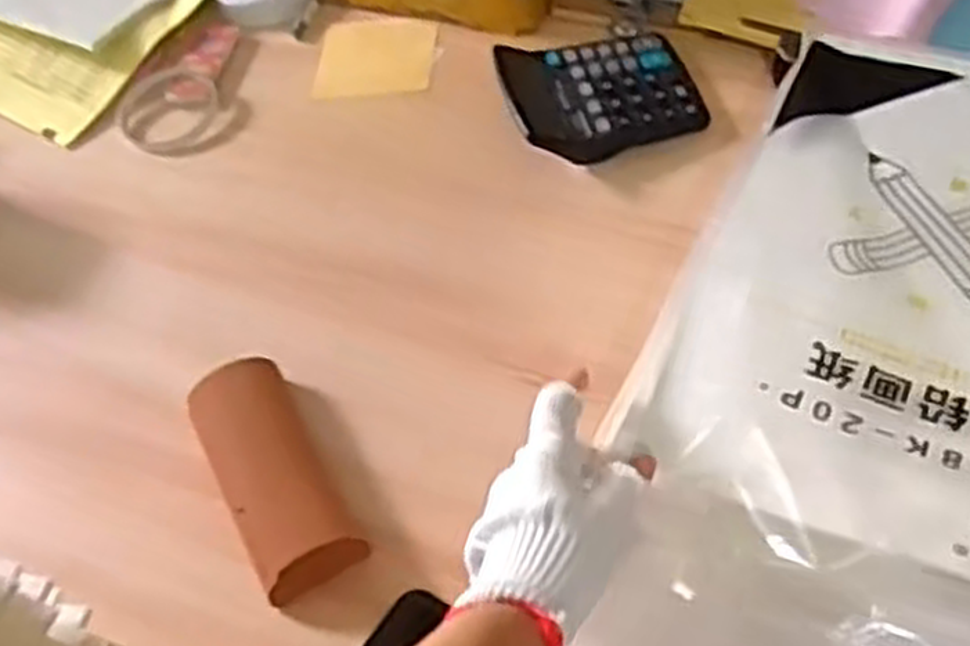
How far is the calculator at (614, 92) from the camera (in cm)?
84.8
